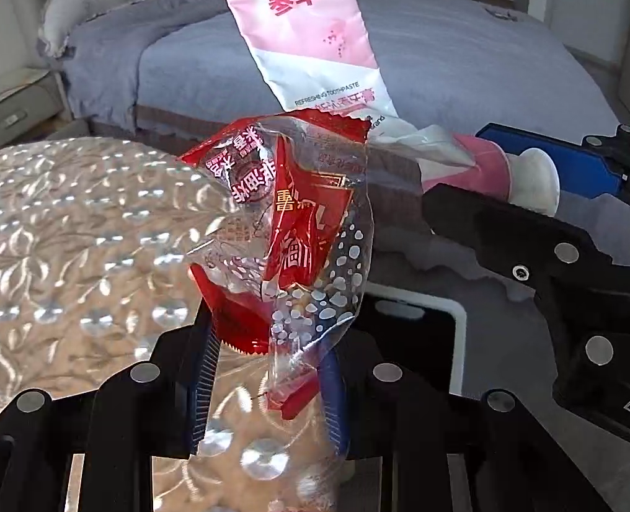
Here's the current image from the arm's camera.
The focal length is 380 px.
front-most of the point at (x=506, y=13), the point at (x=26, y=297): the point at (x=26, y=297)
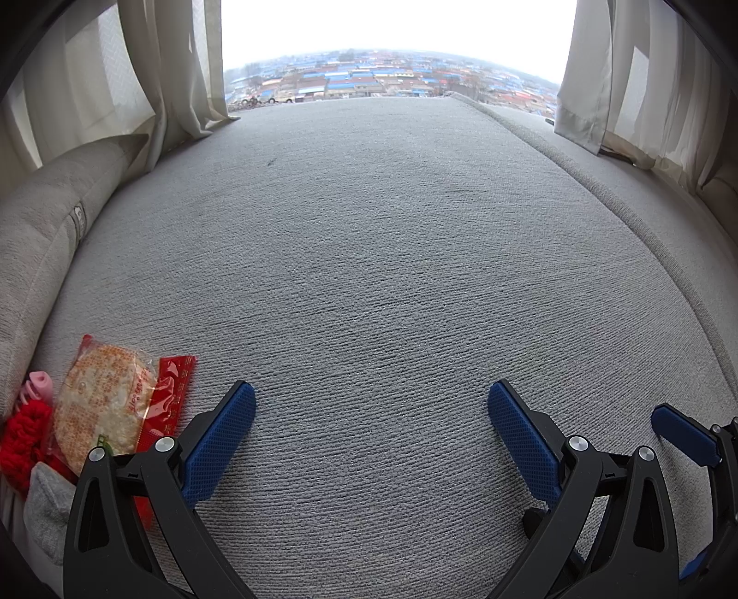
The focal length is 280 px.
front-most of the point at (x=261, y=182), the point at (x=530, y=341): the point at (x=530, y=341)
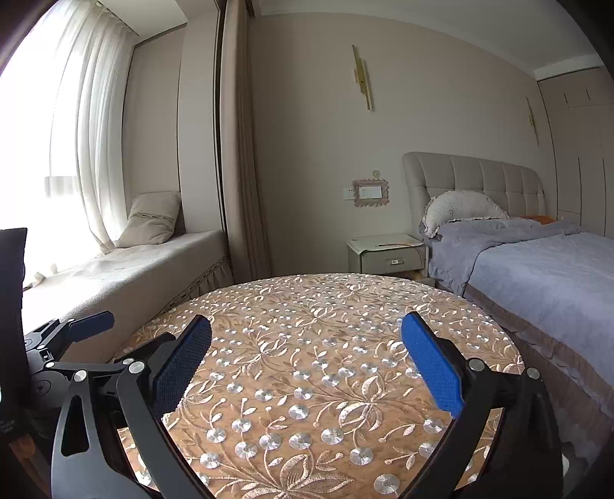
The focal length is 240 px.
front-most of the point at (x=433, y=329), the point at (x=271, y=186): the point at (x=433, y=329)
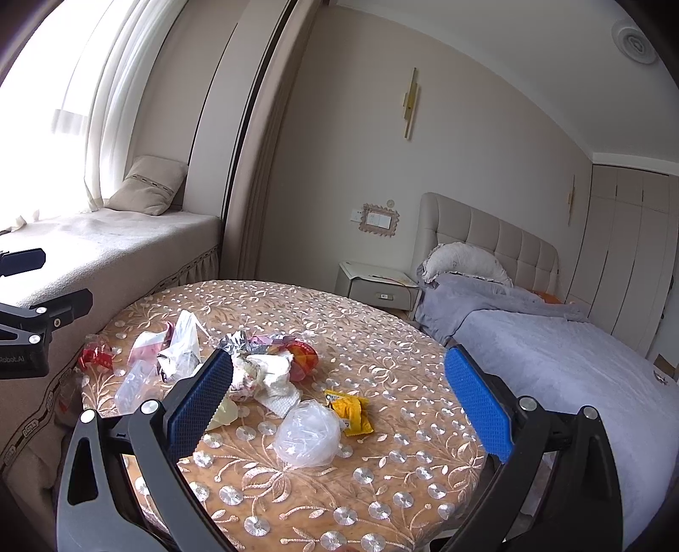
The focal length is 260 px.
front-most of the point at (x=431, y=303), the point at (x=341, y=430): the point at (x=341, y=430)
